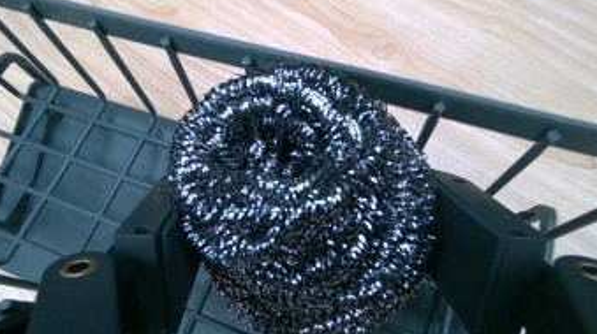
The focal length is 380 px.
the round steel wool scourer width, estimated: 4.9 cm
the basket distance to camera: 18.3 cm
